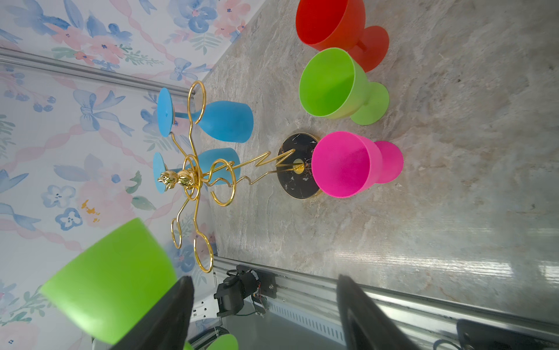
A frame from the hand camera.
Q1. Which is closer: the point at (417, 277), the point at (160, 321)?
A1. The point at (160, 321).

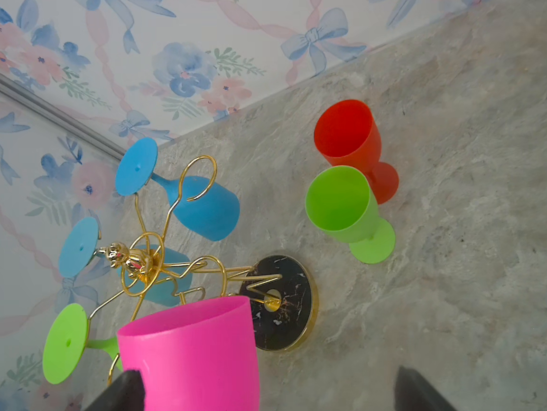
Q2. Which is closer: the point at (96, 176), the point at (324, 80)?
A2. The point at (324, 80).

